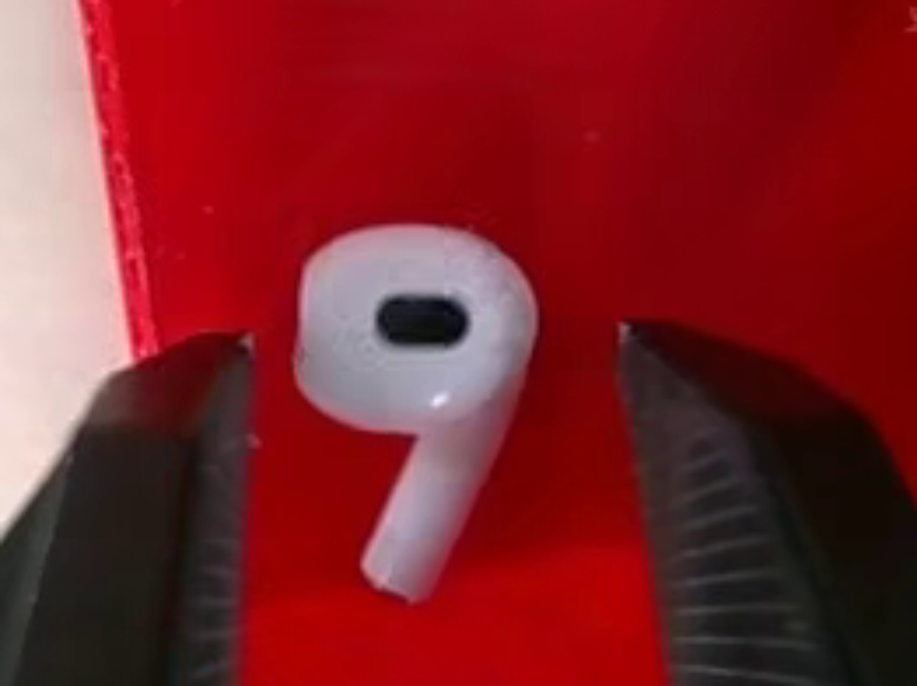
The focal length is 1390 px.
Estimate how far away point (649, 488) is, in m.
0.09
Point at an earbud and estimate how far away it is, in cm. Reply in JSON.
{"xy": [414, 337], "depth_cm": 11.2}
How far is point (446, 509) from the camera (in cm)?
11.9
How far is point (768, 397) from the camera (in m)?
0.08
